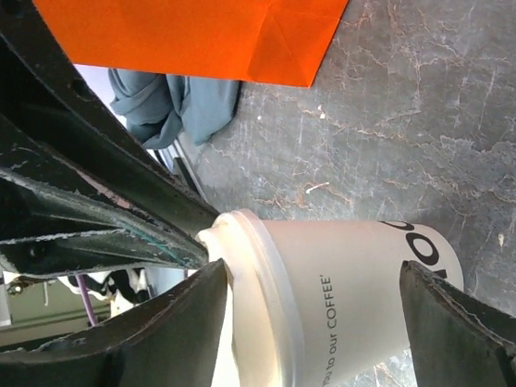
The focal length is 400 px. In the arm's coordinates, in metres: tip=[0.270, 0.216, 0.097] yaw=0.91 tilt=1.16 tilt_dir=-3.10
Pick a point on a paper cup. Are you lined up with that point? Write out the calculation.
Paper cup: at (315, 317)
Where the gripper would land if it went straight down: (313, 268)
Offset right in the image ~ 0.008 m
Offset up in the image ~ -0.015 m
Image right, in the arm's axes = (cos(yaw), sin(yaw)) = (cos(0.91), sin(0.91)) = (0.614, 0.790)
Image up, in the arm's axes = (-sin(yaw), cos(yaw)) = (-0.790, 0.614)
Move = offset right * image right + offset up * image up = 0.008 * (0.614, 0.790) + (-0.015) * (-0.790, 0.614) = (0.017, -0.003) m
Goal = tip + move = (0.270, 0.216) + (0.017, -0.003) = (0.287, 0.213) m
Distance to move = sqrt(0.017**2 + (-0.003)**2) = 0.017 m
Lined up (within 0.02 m)? 0.017 < 0.02, so yes
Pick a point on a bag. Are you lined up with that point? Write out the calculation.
Bag: at (255, 41)
Where the gripper would land if it went straight down: (313, 268)
Offset right in the image ~ -0.117 m
Offset up in the image ~ 0.120 m
Image right, in the arm's axes = (cos(yaw), sin(yaw)) = (cos(0.91), sin(0.91)) = (0.614, 0.790)
Image up, in the arm's axes = (-sin(yaw), cos(yaw)) = (-0.790, 0.614)
Move = offset right * image right + offset up * image up = -0.117 * (0.614, 0.790) + 0.120 * (-0.790, 0.614) = (-0.167, -0.019) m
Goal = tip + move = (0.270, 0.216) + (-0.167, -0.019) = (0.103, 0.197) m
Distance to move = sqrt((-0.167)**2 + (-0.019)**2) = 0.168 m
Lined up (within 0.02 m)? 0.168 >= 0.02, so no
